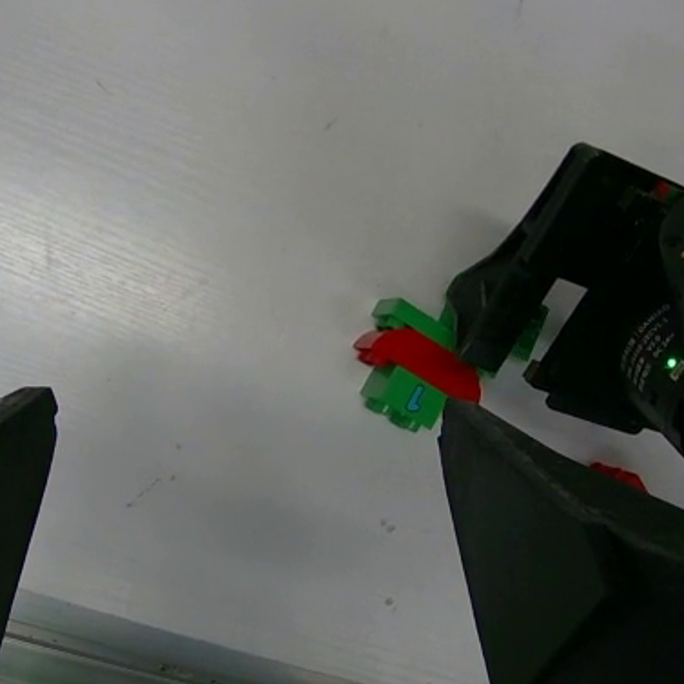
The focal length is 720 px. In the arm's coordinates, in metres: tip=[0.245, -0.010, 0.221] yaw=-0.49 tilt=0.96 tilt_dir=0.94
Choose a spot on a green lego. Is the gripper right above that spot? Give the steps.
Green lego: pixel (394, 394)
Where the gripper would land: (174, 386)
Offset right in the picture ≈ 0.104 m
Offset up in the picture ≈ -0.002 m
Picture right, in the arm's axes = (cos(yaw), sin(yaw)) = (cos(-0.49), sin(-0.49)) = (0.882, -0.471)
Picture up, in the arm's axes = (-sin(yaw), cos(yaw)) = (0.471, 0.882)
Move = offset right × picture right + offset up × picture up = 0.104 × (0.882, -0.471) + (-0.002) × (0.471, 0.882) = (0.091, -0.051) m
Goal = tip + move = (0.245, -0.010) + (0.091, -0.051) = (0.336, -0.061) m
Distance to move = √(0.091² + (-0.051)²) = 0.104 m
Lined up (within 0.02 m)? 0.104 ≥ 0.02, so no
